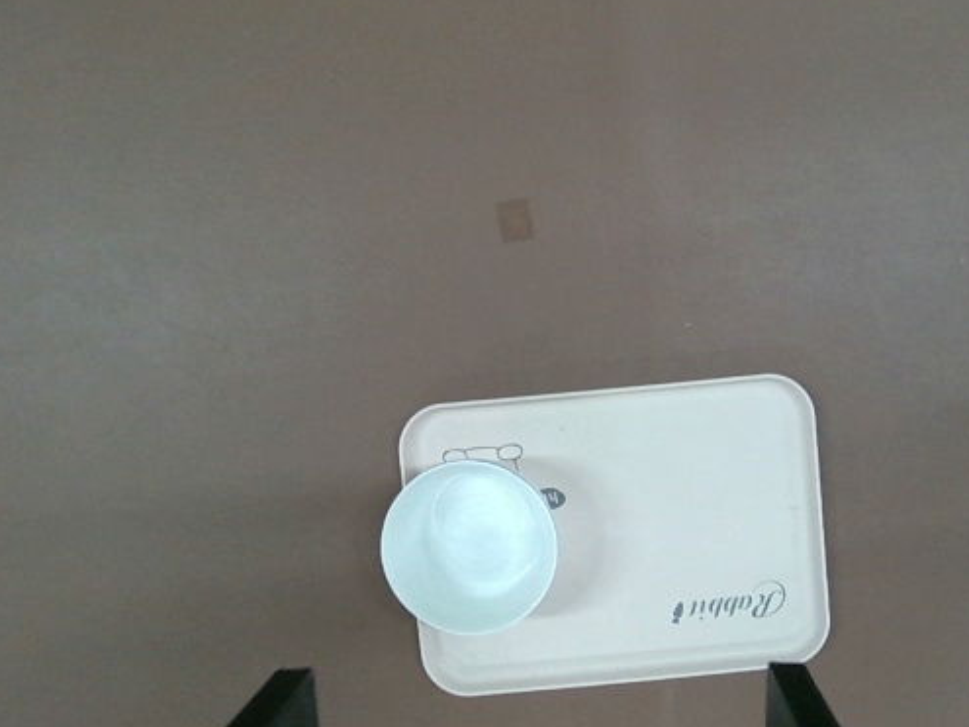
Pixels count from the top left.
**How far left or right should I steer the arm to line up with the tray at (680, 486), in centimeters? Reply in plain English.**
I need to move sideways to line up with the tray at (680, 486), and the move is 7.4cm to the right.

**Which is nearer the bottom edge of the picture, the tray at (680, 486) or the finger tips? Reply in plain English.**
The finger tips are closer to the bottom edge than the tray at (680, 486).

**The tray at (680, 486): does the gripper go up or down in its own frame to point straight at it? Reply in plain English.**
For pointing at the tray at (680, 486), the required vertical shift in gripper coordinates is down.

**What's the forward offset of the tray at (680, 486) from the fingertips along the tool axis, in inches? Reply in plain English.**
Ignoring sideways offset, the tray at (680, 486) is ahead of the fingertips along the gripper's axis by 15.7in.

